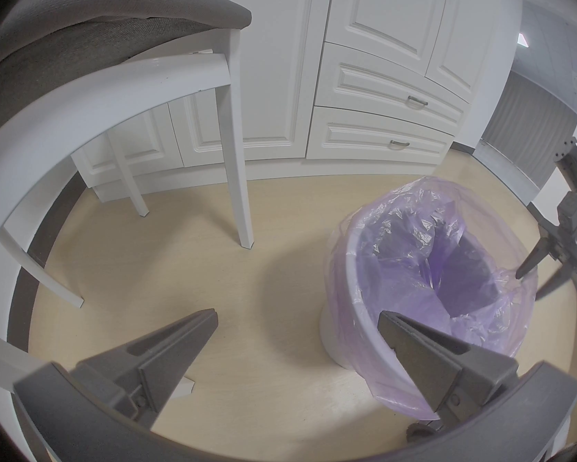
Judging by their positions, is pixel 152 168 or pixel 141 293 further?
pixel 152 168

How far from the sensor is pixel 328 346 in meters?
0.30

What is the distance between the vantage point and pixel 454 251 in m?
0.19

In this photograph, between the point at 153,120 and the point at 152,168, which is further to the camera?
the point at 152,168

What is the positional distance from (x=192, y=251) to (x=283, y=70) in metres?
0.52

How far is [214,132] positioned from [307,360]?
599mm

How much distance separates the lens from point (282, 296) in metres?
0.37

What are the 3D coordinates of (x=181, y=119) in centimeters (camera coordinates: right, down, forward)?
(-29.4, -29.8, 39.2)

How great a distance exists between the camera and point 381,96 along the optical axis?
446 millimetres

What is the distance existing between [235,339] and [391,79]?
81.2cm

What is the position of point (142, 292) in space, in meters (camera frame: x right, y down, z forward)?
(-0.338, 0.142, 0.335)

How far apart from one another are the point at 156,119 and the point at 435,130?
1.04 metres

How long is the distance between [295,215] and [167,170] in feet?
1.45

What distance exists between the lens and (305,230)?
492 millimetres

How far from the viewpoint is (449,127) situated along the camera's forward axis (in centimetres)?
56.2

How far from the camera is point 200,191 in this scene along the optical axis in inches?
22.28

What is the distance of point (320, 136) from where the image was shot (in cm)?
53.0

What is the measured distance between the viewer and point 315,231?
0.49 m

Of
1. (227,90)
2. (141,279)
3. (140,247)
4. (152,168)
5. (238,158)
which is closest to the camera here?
(227,90)

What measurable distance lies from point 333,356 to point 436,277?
22.8 centimetres

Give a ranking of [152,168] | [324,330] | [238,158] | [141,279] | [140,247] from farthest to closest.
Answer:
[152,168] → [140,247] → [141,279] → [324,330] → [238,158]

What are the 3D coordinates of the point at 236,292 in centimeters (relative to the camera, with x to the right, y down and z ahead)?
(-11.2, 13.1, 36.5)

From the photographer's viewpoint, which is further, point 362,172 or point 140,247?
point 362,172
